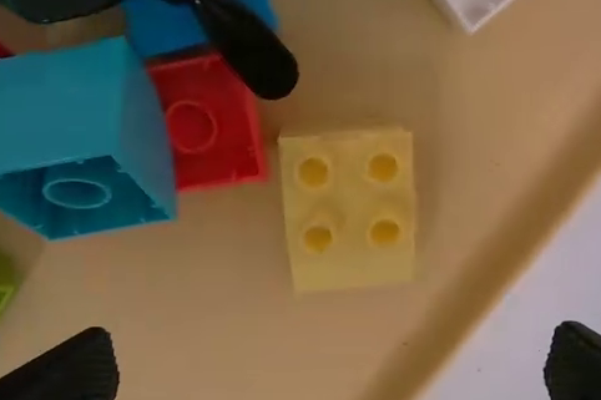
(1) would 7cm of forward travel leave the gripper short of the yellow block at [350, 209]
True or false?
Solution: False.
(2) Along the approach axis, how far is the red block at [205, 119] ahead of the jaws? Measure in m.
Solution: About 0.046m.
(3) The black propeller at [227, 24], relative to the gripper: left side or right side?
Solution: Left.
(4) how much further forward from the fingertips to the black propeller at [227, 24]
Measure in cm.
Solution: About 3.8cm.
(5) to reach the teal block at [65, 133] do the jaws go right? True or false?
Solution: False.
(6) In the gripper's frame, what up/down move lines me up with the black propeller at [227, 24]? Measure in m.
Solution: 0.056m up.
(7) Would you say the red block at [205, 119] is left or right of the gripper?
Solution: Left.
